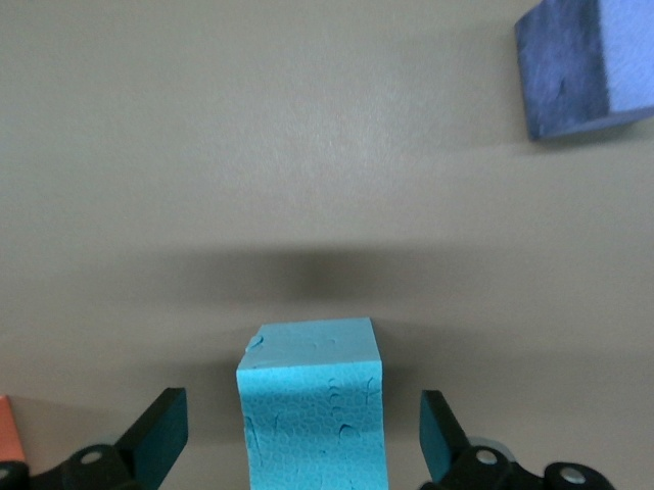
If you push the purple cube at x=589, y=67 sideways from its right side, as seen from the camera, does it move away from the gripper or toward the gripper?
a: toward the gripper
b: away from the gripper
a
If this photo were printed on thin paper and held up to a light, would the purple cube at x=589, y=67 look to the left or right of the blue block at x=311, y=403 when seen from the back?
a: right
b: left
b
